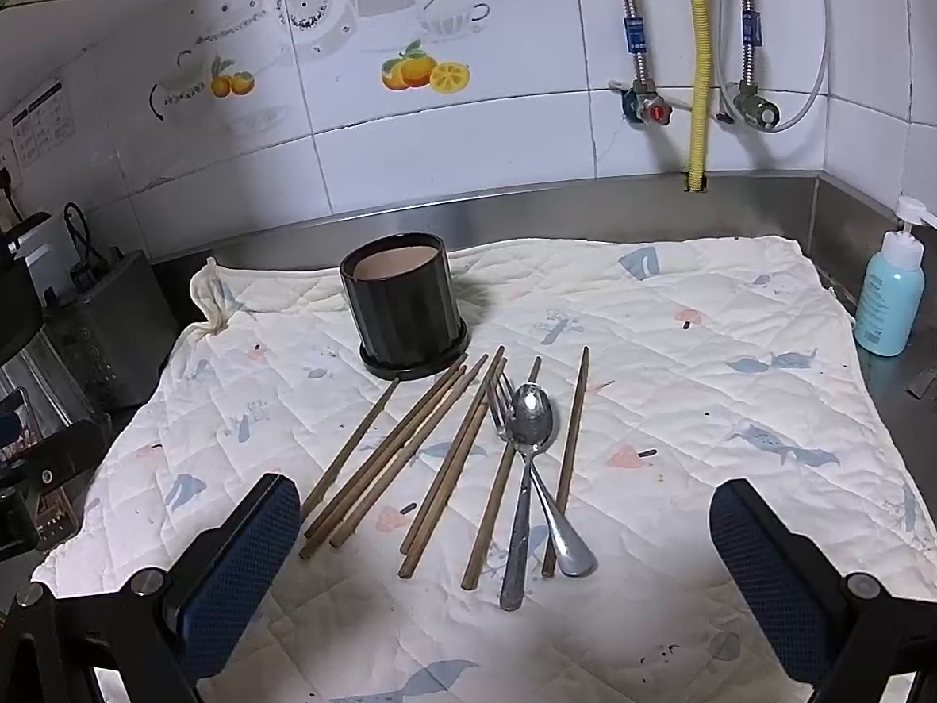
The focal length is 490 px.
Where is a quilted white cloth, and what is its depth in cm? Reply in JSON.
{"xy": [698, 421], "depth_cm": 36.4}
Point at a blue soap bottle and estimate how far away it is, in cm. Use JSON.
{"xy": [890, 294], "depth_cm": 36.3}
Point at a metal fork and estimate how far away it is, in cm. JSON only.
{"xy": [574, 553], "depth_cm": 28.2}
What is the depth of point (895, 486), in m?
0.27
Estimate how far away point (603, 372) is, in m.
0.43
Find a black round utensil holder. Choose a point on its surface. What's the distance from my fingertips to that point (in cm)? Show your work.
Where the fingertips would meet: at (506, 467), depth ~ 12.9 cm
Black round utensil holder: at (406, 306), depth ~ 42.7 cm
Forward = object depth - fingertip depth = 42.7 - 12.9 = 29.8 cm
Right of the fingertips ~ -8.6 cm
Down from the fingertips ~ -6.0 cm
Total distance = sqrt(forward**2 + right**2 + down**2) = sqrt(29.8**2 + (-8.6)**2 + (-6.0)**2) = 31.6 cm
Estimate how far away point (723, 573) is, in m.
0.25
